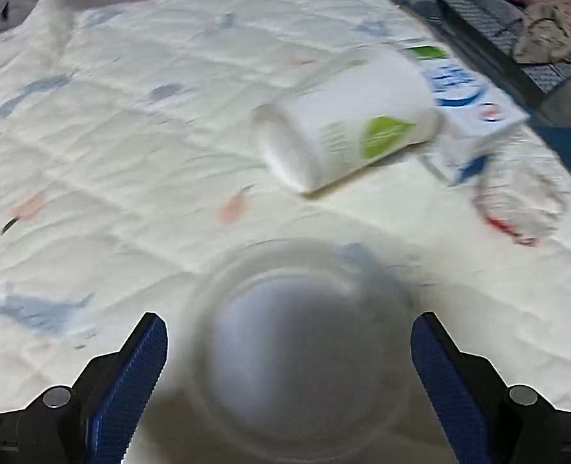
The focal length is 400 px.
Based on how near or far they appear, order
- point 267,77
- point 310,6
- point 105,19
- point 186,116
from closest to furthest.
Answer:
point 186,116 → point 267,77 → point 105,19 → point 310,6

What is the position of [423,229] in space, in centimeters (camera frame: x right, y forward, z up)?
(7.5, 20.7, 0.1)

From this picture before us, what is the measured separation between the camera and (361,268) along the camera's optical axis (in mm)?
190

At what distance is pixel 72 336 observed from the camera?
6.15 inches

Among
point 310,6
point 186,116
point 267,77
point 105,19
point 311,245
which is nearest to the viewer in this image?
point 311,245

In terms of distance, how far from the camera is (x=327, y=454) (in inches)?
5.43

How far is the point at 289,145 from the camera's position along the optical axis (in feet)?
0.612

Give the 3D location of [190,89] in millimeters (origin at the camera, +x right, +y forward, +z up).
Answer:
(-70, 268, 103)

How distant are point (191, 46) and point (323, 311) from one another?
0.840ft

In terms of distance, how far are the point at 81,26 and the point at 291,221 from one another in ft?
1.082

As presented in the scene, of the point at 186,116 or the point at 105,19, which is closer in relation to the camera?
the point at 186,116

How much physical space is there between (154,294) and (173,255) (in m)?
0.023

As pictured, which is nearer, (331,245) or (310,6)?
(331,245)

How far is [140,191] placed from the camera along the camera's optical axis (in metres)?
0.208

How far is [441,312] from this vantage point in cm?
17.8

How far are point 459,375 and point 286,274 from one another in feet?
0.368

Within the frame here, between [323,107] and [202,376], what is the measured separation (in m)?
0.133

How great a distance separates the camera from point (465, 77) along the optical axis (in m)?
0.231

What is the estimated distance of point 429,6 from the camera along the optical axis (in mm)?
1098

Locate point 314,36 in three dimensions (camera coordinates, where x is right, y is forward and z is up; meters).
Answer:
(0.027, 0.335, 0.181)

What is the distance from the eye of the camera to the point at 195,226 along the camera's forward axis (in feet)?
0.648

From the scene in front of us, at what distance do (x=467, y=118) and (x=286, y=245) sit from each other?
126 mm

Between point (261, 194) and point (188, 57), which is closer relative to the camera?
point (261, 194)
